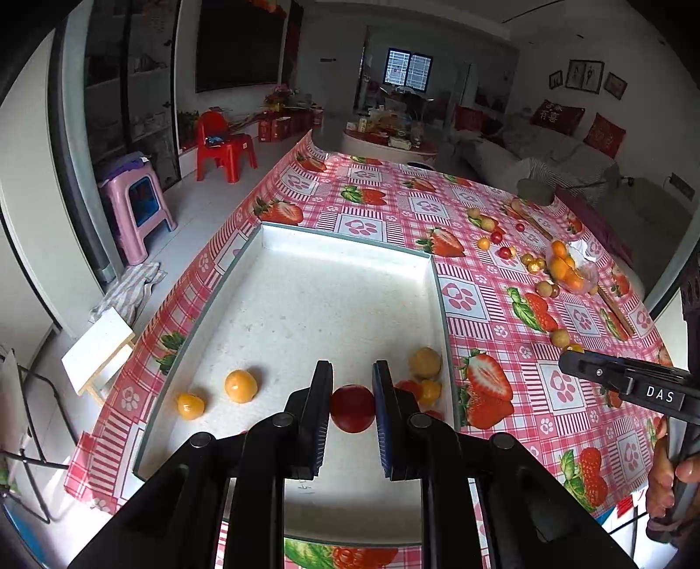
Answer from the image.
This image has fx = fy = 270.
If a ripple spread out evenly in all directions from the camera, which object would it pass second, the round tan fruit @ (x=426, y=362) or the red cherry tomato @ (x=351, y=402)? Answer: The round tan fruit
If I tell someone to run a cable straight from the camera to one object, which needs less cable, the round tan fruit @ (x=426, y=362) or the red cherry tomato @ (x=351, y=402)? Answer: The red cherry tomato
